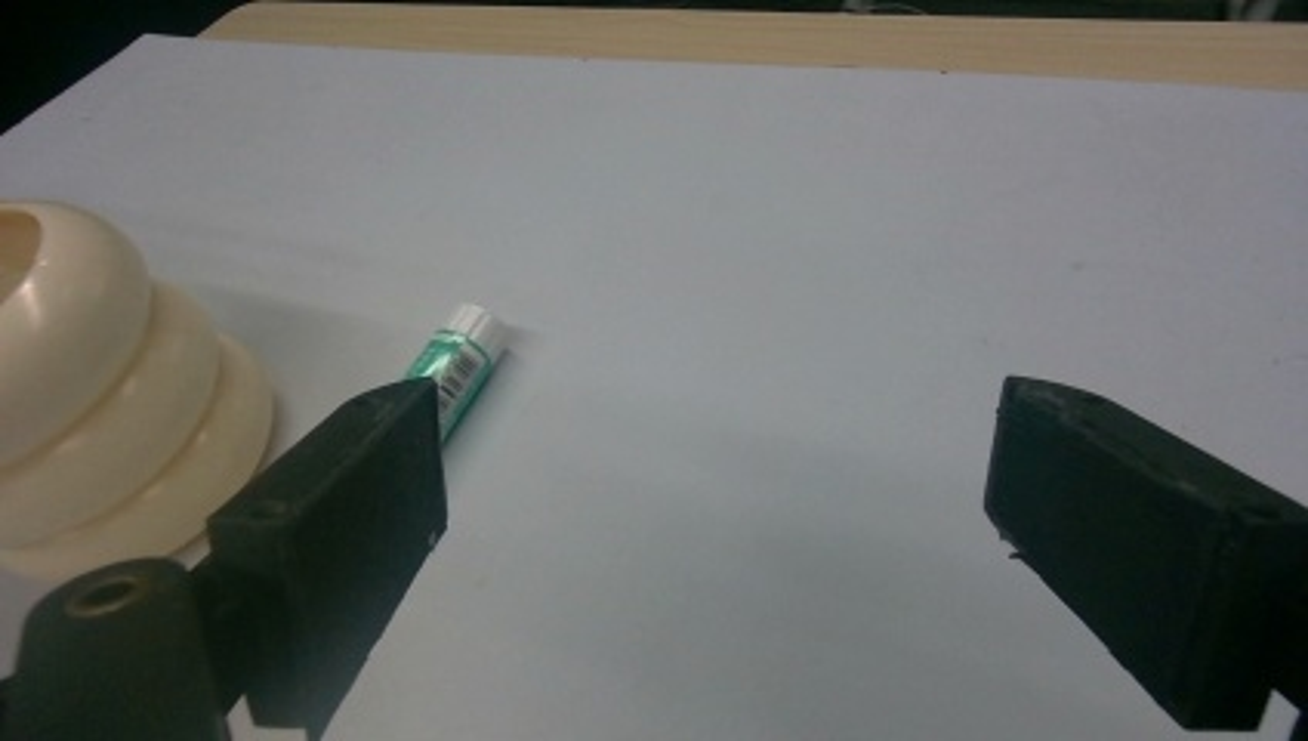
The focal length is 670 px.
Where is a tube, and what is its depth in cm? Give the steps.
Position in the image: (464, 359)
Endpoints: (423, 347), (482, 386)
Size in the image = sqrt((482 - 423)**2 + (386 - 347)**2) = 71 px
True size ~ 2.6 cm
Distance = focal length * true size / size in the image = 670 * 2.6 / 71 = 24.5 cm
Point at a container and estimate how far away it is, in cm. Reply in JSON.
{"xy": [94, 402], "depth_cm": 19.2}
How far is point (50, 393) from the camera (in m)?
0.180
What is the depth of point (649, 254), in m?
0.287
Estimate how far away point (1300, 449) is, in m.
0.194
